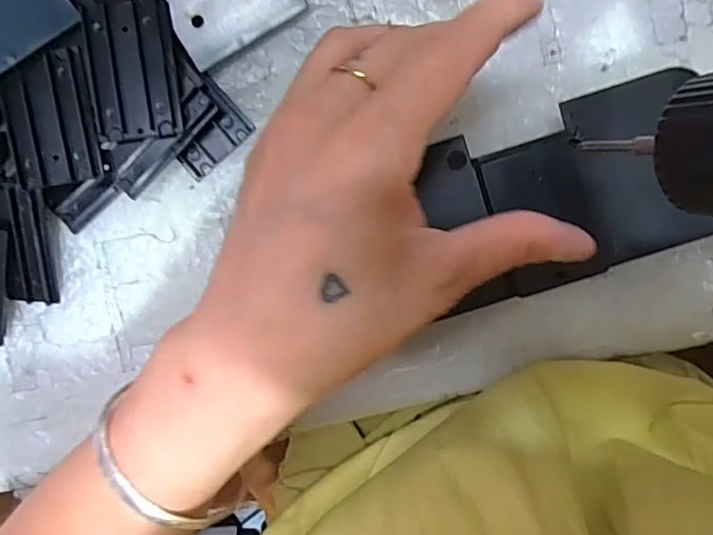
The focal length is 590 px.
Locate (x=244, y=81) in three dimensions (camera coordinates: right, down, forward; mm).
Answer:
(-49, -83, 263)

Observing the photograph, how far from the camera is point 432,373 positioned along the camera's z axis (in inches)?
10.51

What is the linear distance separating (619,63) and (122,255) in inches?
9.43

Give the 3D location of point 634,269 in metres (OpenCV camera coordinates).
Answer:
(0.126, 0.001, 0.259)

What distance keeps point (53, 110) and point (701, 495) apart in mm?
277

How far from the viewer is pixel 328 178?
0.15 meters

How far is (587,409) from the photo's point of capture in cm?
24.0

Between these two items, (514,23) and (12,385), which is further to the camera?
(12,385)

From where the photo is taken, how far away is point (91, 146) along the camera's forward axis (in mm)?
252

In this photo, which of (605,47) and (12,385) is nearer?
(605,47)

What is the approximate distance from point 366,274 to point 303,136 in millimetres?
41

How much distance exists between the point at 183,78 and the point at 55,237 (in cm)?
9.3

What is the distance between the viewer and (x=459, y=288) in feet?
0.59

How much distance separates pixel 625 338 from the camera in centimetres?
26.6

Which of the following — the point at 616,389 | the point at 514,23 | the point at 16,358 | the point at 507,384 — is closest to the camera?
the point at 514,23

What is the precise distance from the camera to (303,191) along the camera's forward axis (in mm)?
157

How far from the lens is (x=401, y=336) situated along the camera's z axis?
0.577ft

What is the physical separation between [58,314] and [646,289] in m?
0.27

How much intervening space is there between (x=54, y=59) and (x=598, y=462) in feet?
0.88

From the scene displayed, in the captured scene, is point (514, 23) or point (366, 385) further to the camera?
point (366, 385)

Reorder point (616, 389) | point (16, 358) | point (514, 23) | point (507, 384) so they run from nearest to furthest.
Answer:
point (514, 23)
point (507, 384)
point (616, 389)
point (16, 358)

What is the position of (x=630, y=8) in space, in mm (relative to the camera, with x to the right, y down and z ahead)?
(120, -113, 251)

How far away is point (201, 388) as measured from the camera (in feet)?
0.57
